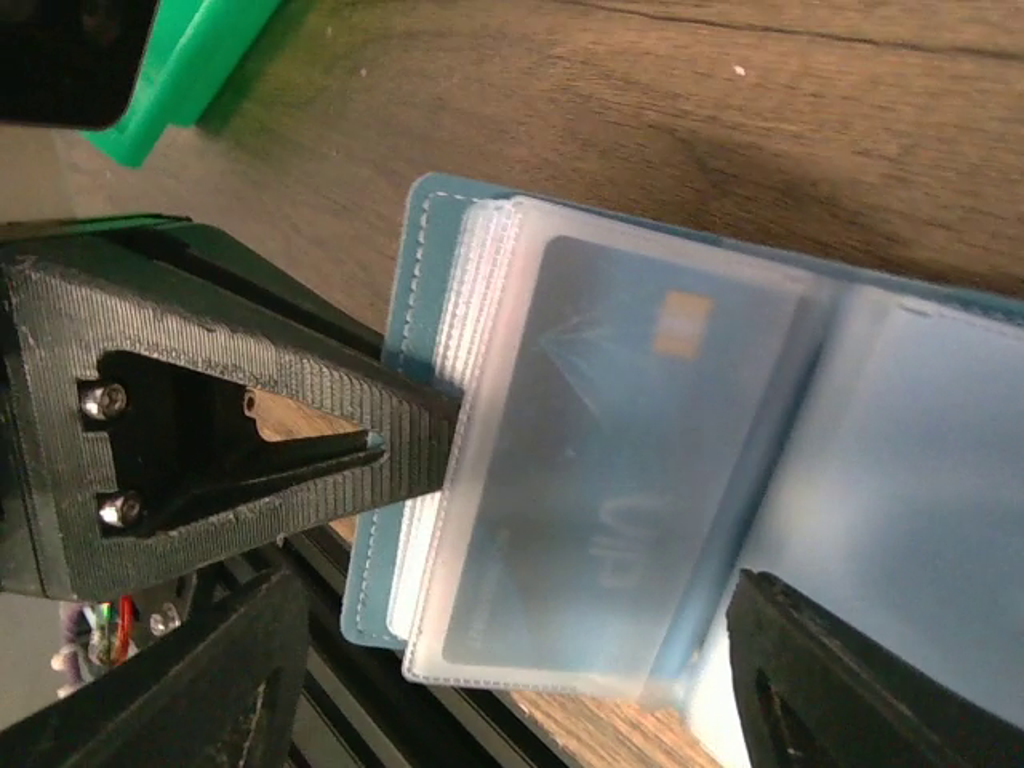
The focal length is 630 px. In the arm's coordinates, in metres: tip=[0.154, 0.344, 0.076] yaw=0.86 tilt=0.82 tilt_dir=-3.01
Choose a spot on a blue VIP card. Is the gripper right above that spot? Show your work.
Blue VIP card: at (648, 356)
Where the gripper would land: (620, 573)
Error right in the picture ~ 0.011 m
Error up in the picture ~ 0.040 m
Picture right, in the arm's axes = (cos(yaw), sin(yaw)) = (cos(0.86), sin(0.86)) = (0.652, 0.758)
Picture up, in the arm's axes = (-sin(yaw), cos(yaw)) = (-0.758, 0.652)
Move = error right * picture right + error up * picture up = 0.011 * (0.652, 0.758) + 0.040 * (-0.758, 0.652) = (-0.023, 0.034) m
Goal = tip + move = (0.154, 0.344) + (-0.023, 0.034) = (0.131, 0.378) m
Distance to move = sqrt((-0.023)**2 + 0.034**2) = 0.041 m
Lined up (within 0.02 m)? 0.041 >= 0.02, so no
